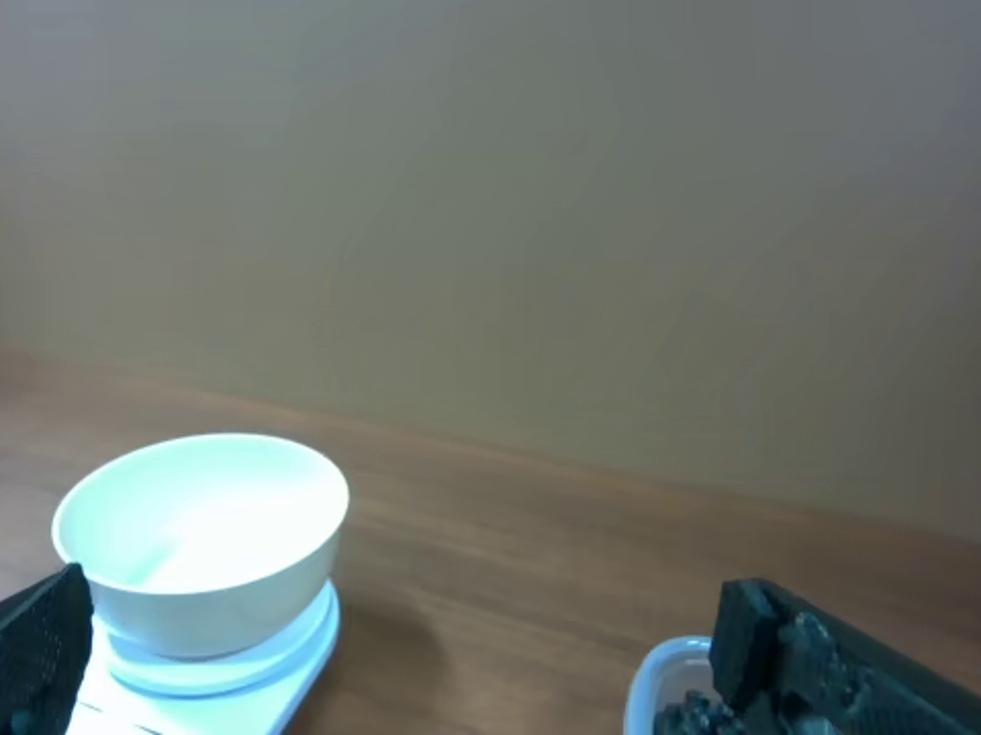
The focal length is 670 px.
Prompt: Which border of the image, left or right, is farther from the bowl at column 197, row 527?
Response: right

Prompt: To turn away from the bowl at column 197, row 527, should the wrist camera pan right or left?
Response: right

